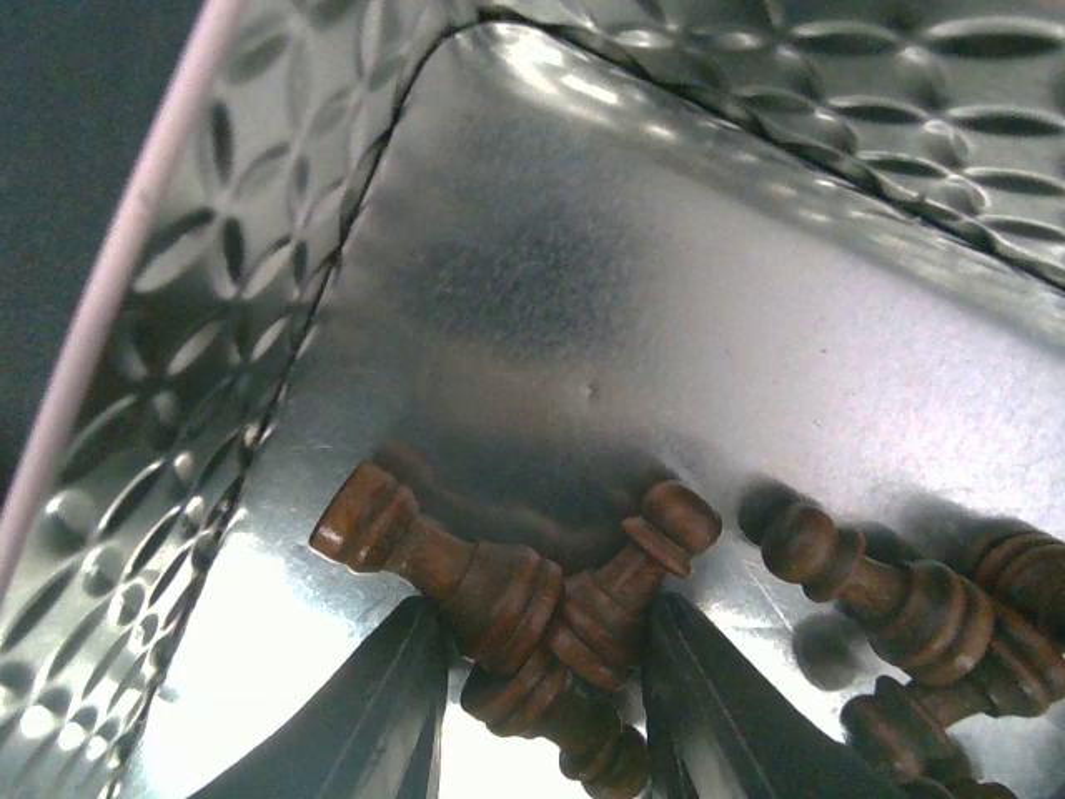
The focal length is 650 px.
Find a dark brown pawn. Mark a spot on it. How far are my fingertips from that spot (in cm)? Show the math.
Where the fingertips would meet: pixel (544, 628), depth ≈ 9.6 cm
Dark brown pawn: pixel (496, 591), depth ≈ 8.5 cm
Forward = object depth - fingertip depth = 8.5 - 9.6 = -1.1 cm
Right of the fingertips ≈ -0.7 cm
Down from the fingertips ≈ -0.8 cm
Total distance = sqrt(forward^2 + right^2 + down^2) = sqrt((-1.1)^2 + (-0.7)^2 + (-0.8)^2) = 1.5 cm
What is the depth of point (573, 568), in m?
0.097
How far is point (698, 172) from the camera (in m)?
0.088
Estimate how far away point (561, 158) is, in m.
0.089
